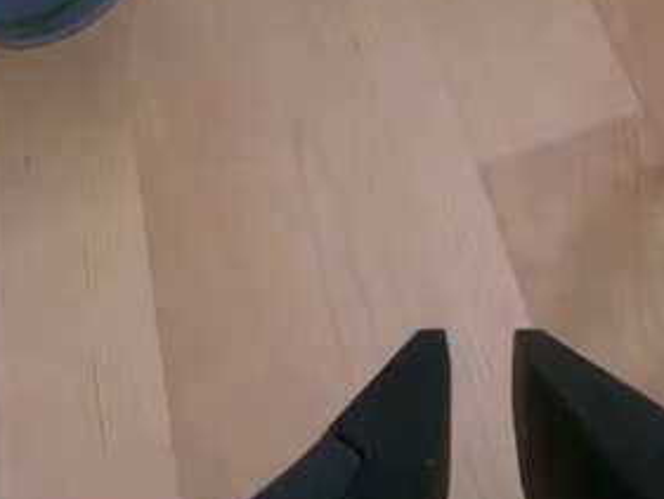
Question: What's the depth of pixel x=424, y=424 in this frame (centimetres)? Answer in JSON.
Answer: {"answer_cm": 7.4}

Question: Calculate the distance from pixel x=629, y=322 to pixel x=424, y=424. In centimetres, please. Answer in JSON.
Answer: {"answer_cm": 11.9}

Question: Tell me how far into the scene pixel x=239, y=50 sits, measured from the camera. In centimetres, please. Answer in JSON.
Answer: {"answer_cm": 24.1}

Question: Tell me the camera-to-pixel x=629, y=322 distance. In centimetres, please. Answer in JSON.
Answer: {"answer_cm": 17.6}

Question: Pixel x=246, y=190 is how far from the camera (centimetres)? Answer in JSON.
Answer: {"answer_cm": 21.9}

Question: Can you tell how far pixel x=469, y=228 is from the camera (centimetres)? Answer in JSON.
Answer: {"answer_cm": 19.7}

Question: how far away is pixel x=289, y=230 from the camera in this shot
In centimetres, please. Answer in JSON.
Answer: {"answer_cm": 21.0}

